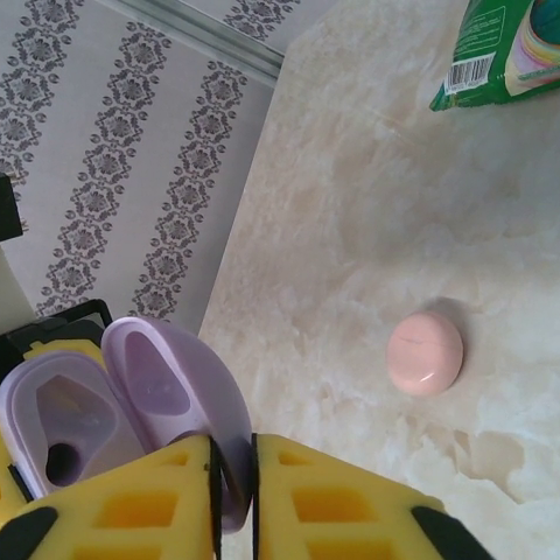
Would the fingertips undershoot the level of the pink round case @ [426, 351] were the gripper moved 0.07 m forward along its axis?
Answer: Yes.
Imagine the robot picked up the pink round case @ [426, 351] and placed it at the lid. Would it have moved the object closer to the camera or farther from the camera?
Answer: closer
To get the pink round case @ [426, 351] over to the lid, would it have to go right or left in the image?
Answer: left
